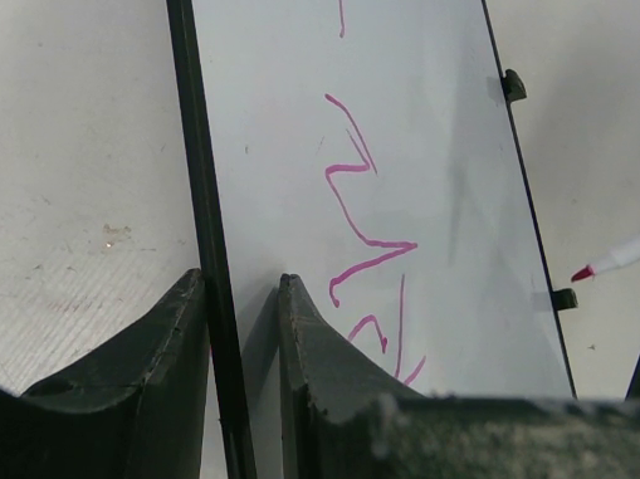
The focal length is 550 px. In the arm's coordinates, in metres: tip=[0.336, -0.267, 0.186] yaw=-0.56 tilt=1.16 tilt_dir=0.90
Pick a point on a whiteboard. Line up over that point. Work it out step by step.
Whiteboard: pixel (374, 191)
Where the gripper would land: (180, 326)
Offset right in the picture ~ 0.056 m
Offset up in the picture ~ 0.042 m
Picture right, in the arm's axes = (cos(yaw), sin(yaw)) = (cos(-0.56), sin(-0.56)) = (0.847, -0.531)
Picture up, in the arm's axes = (-sin(yaw), cos(yaw)) = (0.531, 0.847)
Move = offset right * picture right + offset up * picture up = 0.056 * (0.847, -0.531) + 0.042 * (0.531, 0.847) = (0.070, 0.006) m
Target = tip + move = (0.336, -0.267) + (0.070, 0.006) = (0.406, -0.261) m
Length of the move = sqrt(0.070**2 + 0.006**2) = 0.070 m
Lined up already (within 0.02 m)? 0.070 >= 0.02, so no
